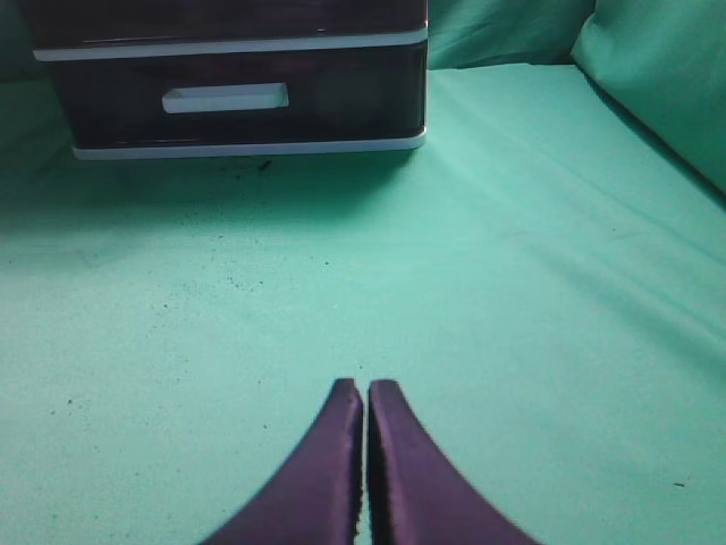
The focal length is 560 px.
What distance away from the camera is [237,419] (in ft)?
0.86

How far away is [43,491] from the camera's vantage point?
24.1cm

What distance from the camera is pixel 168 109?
17.84 inches

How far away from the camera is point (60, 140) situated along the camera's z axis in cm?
53.8

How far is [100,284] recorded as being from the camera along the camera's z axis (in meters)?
0.35

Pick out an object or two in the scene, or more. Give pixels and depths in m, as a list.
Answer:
- cabinet (226,145): 0.485 m

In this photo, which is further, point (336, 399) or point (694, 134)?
point (694, 134)

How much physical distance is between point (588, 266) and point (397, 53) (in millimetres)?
218

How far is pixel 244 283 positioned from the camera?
1.118ft

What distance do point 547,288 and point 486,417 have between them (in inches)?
3.80

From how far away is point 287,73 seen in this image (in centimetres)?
44.7

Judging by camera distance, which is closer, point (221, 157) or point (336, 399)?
point (336, 399)

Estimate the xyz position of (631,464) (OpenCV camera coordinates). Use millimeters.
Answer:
(107, 86, 227)

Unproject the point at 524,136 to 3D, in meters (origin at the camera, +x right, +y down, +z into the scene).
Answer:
(0.133, -0.096, 0.465)

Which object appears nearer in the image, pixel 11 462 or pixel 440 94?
pixel 11 462

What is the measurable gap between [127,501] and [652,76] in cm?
47.3

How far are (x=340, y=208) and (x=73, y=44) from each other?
9.19 inches

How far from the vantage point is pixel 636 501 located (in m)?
0.21
